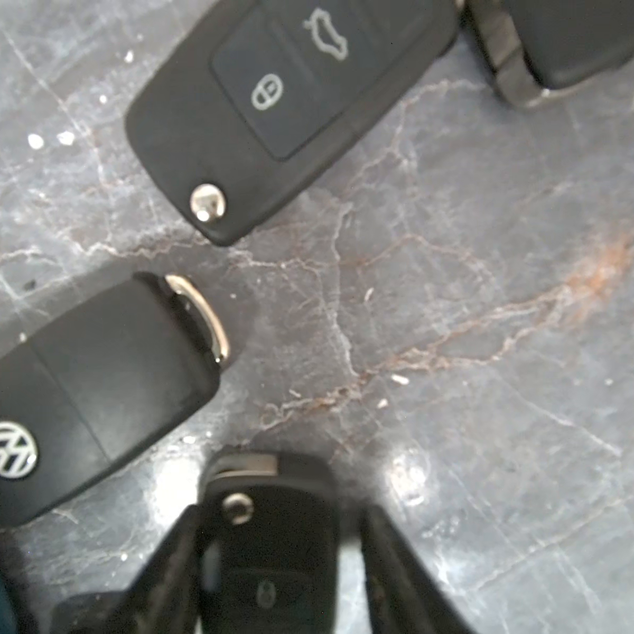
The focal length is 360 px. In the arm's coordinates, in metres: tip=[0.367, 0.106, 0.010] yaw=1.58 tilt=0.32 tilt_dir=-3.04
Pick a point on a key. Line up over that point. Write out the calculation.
Key: pixel (270, 549)
Spot straight below the gripper: (289, 520)
Error right in the picture ≈ -0.004 m
Error up in the picture ≈ 0.005 m (measured parallel to the ground, though from here the point appears below the landing spot)
Picture right, in the arm's axes = (cos(yaw), sin(yaw)) = (cos(1.58), sin(1.58)) = (-0.009, 1.000)
Picture up, in the arm's axes = (-sin(yaw), cos(yaw)) = (-1.000, -0.009)
Move = error right × picture right + error up × picture up = -0.004 × (-0.009, 1.000) + 0.005 × (-1.000, -0.009) = (-0.005, -0.004) m
Target = tip + move = (0.367, 0.106) + (-0.005, -0.004) = (0.362, 0.102) m
Length of the move = √((-0.005)² + (-0.004)²) = 0.006 m
Lined up already (within 0.02 m)? 0.006 < 0.02, so yes
